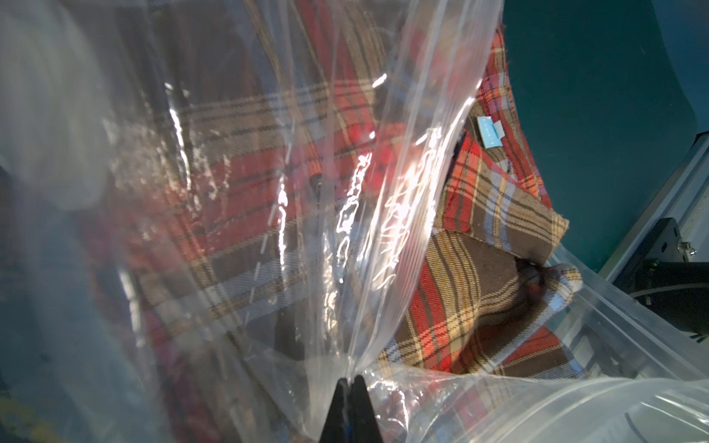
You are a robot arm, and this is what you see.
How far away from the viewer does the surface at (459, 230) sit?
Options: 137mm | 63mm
137mm
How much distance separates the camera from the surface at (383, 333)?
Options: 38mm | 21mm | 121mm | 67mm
121mm
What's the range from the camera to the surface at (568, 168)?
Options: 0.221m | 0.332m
0.221m
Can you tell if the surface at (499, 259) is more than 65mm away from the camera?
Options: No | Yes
Yes
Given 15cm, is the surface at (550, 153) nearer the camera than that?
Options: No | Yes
No
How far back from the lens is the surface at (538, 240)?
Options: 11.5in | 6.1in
6.1in
